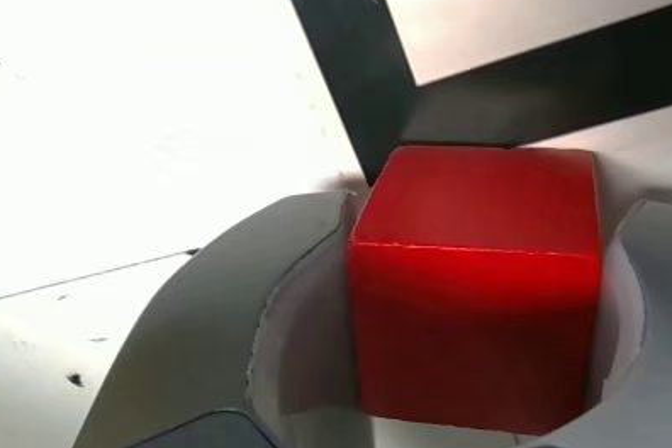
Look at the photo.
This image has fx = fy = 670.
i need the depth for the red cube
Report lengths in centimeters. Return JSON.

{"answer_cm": 10.3}

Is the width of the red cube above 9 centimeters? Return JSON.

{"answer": false}

